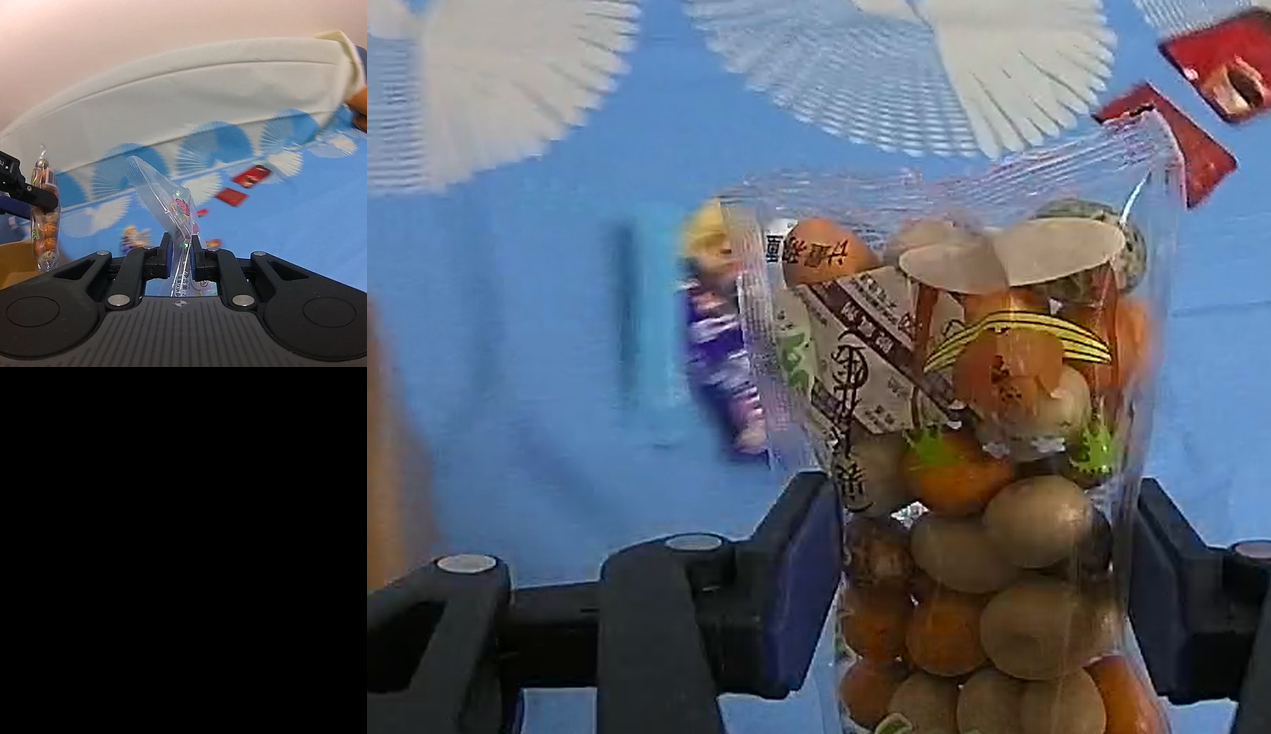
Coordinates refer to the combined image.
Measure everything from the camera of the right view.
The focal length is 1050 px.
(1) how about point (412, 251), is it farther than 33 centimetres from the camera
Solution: yes
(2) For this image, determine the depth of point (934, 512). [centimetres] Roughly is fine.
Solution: I'd estimate 13 centimetres.
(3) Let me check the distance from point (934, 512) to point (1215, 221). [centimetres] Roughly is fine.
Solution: They're about 48 centimetres apart.
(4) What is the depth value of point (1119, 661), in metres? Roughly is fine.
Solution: Point (1119, 661) sits about 0.13 metres away.
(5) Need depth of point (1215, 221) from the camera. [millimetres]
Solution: It's roughly 555 millimetres from the lens.
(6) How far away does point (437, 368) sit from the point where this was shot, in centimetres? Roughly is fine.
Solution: 45 centimetres or so.
